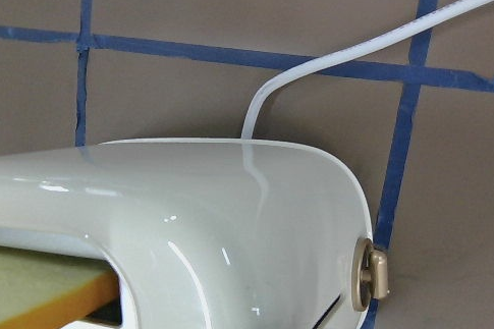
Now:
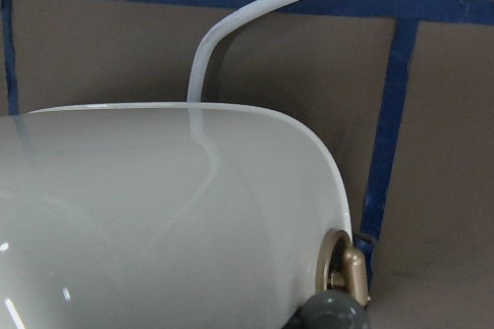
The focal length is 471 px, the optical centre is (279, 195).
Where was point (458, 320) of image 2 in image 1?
[450, 313]
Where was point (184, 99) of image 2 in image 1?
[239, 136]
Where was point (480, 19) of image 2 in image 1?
[465, 86]
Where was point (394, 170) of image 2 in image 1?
[401, 194]
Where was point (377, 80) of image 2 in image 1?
[389, 127]
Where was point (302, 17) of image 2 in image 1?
[332, 78]
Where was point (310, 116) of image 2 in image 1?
[336, 152]
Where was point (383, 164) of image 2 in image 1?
[393, 190]
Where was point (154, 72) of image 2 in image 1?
[209, 114]
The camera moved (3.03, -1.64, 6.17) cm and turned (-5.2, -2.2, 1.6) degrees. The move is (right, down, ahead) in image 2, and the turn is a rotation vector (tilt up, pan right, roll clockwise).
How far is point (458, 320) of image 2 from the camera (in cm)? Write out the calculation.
In image 1: (450, 313)
Lens distortion: small
With the camera's turn undone = (450, 313) rotated by (5.2, 2.2, -1.6) degrees = (470, 265)
Parallax in y = 265 - 320 = -55 px
Pixels from centre = 265 - 195 = 70 px
Depth = (focal length × move down - pixels from centre × move ahead) / parallax = (471 × (-1.64) - 70 × 6.17) / (-55) = (-772.44 - 431.9) / (-55) = -1204.34 / (-55) = 21.9 cm
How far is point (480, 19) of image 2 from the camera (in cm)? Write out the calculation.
In image 1: (465, 86)
Lens distortion: small
With the camera's turn undone = (465, 86) rotated by (5.2, 2.2, -1.6) degrees = (488, 32)
Parallax in y = 32 - 19 = 13 px
Pixels from centre = 32 - 195 = -163 px
Depth = (focal length × move down - pixels from centre × move ahead) / parallax = (471 × (-1.64) - (-163) × 6.17) / 13 = (-772.44 - (-1005.71)) / 13 = 233.27 / 13 = 17.9 cm
